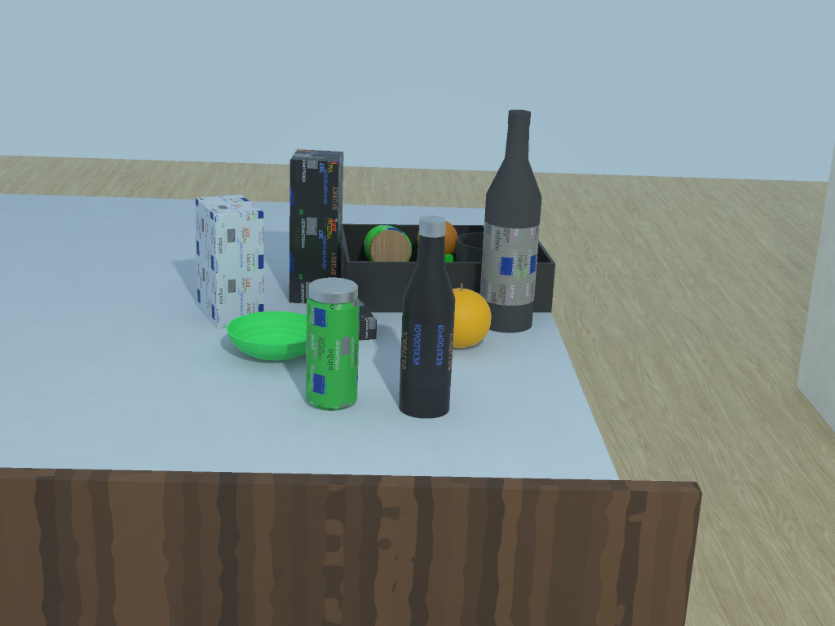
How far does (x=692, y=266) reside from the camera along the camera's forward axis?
477.8 cm

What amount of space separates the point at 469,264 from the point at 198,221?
0.384 m

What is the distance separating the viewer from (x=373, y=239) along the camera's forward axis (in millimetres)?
1784

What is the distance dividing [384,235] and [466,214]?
0.533 metres

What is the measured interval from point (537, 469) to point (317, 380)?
28.0cm

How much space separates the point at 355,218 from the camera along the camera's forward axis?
7.328ft

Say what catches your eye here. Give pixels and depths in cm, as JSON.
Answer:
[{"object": "bottle", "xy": [511, 233], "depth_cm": 165.4}, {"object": "box", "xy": [315, 219], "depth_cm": 173.9}]

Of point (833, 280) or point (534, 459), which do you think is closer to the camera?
point (534, 459)

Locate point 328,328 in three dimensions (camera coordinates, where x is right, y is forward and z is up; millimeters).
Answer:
(-101, 1392, -17)

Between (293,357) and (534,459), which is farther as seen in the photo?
(293,357)

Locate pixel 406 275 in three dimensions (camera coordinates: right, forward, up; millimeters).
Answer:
(-16, 1746, 53)

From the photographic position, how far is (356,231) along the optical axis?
1.918m

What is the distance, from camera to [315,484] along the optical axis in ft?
3.315

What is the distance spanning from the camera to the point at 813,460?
320.0cm

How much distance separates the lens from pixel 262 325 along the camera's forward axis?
5.367 ft

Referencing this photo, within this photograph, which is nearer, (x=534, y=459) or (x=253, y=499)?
(x=253, y=499)

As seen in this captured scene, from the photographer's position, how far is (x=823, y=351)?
3459 mm

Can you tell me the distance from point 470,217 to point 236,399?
0.920 meters
